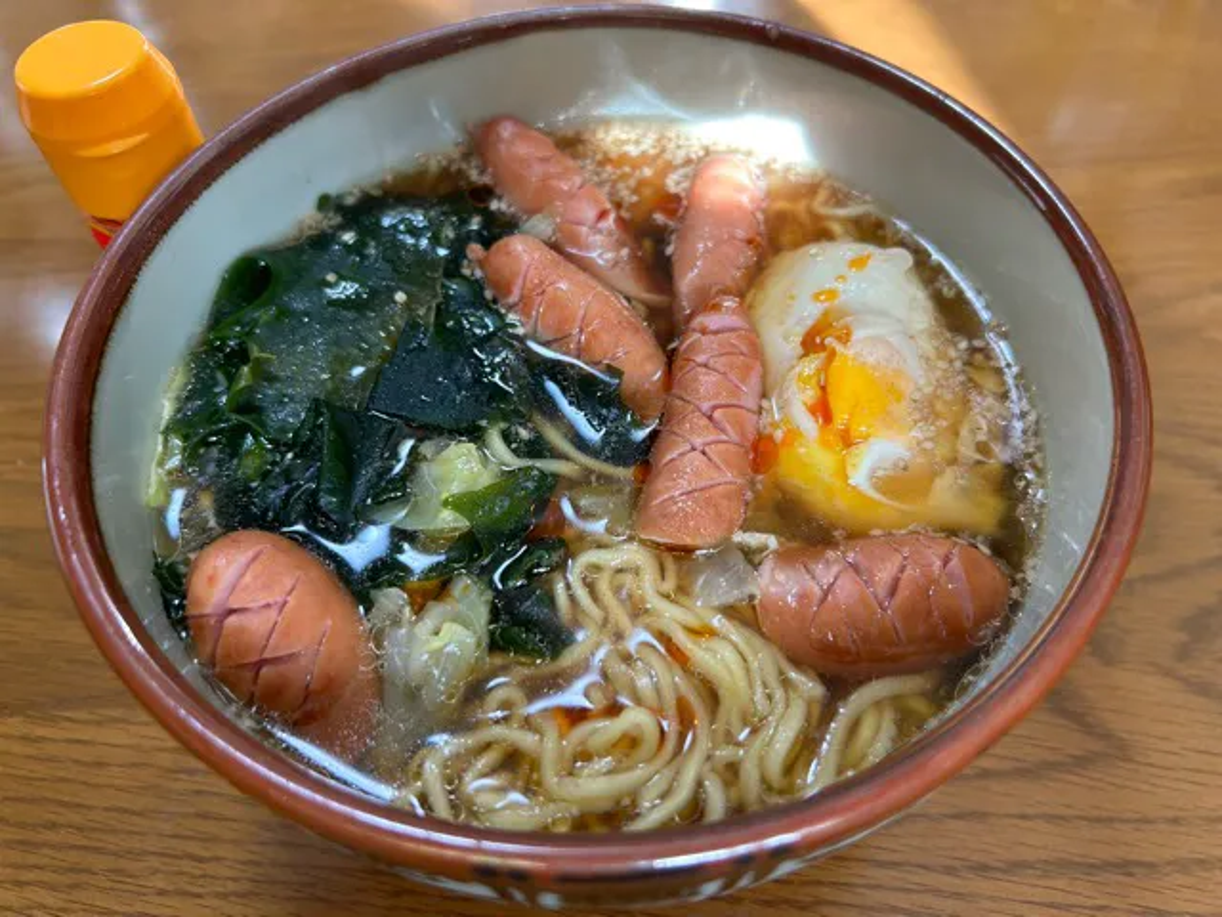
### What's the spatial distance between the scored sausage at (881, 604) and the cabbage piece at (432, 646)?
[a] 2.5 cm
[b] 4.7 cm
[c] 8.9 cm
[c] 8.9 cm

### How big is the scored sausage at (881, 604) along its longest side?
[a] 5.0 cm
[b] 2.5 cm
[a] 5.0 cm

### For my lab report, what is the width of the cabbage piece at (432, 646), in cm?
2.4 cm

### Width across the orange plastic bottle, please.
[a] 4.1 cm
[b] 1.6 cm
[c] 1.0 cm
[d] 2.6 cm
[a] 4.1 cm

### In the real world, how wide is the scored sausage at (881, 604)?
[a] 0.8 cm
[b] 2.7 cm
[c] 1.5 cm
[b] 2.7 cm

